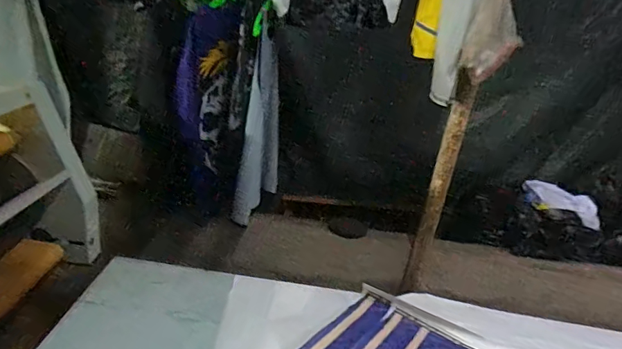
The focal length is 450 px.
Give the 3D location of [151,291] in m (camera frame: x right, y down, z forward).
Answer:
(-0.416, 0.305, 1.133)

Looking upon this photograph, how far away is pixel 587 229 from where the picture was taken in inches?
73.27

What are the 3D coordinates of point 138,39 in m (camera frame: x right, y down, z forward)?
(-0.593, -0.460, 1.534)

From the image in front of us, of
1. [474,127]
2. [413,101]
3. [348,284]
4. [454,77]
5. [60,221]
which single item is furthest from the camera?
[474,127]

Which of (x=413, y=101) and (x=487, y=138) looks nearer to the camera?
(x=413, y=101)

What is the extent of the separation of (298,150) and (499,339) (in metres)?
0.898

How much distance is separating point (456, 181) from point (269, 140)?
0.918 metres

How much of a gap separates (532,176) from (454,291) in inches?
26.33

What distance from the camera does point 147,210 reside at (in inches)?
58.38

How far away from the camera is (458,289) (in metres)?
1.770

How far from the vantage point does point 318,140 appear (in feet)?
5.492

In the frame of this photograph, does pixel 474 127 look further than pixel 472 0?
Yes

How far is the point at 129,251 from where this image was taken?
1491 mm

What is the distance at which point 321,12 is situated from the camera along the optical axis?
143.6 cm

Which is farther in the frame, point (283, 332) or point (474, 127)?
point (474, 127)

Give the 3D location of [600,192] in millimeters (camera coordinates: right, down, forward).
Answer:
(1201, 81, 1985)

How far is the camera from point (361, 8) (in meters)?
1.407

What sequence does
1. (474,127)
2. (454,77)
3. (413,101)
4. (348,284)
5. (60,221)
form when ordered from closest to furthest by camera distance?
(60,221) → (454,77) → (413,101) → (348,284) → (474,127)

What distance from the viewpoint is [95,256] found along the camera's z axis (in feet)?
4.632

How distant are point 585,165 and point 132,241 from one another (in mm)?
1840

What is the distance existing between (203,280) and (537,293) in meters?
1.379

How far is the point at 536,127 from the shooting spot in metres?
2.011

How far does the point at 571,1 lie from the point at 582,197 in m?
0.758
